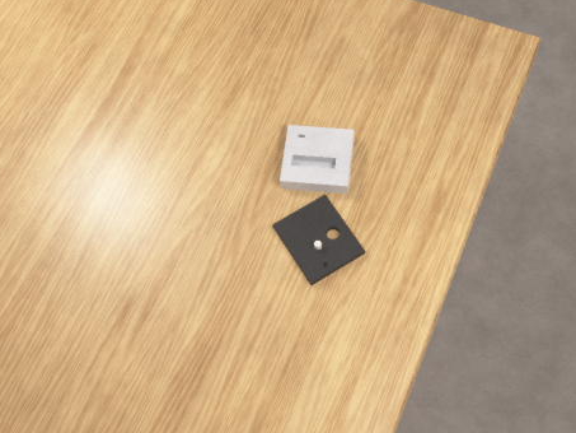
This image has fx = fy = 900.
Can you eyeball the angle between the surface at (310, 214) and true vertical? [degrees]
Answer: 90 deg
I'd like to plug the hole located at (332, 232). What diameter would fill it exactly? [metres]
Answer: 0.016 m
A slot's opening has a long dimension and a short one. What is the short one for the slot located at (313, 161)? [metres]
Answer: 0.015 m
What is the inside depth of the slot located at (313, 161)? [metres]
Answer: 0.012 m
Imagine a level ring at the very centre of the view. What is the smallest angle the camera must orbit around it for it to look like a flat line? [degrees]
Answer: 64 deg
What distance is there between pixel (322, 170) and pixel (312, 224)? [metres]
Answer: 0.068 m
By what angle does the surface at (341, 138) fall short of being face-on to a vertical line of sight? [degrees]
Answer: 0 deg
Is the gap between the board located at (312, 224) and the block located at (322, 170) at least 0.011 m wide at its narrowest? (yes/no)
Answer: No
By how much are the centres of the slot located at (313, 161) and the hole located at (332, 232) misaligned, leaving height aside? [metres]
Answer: 0.091 m
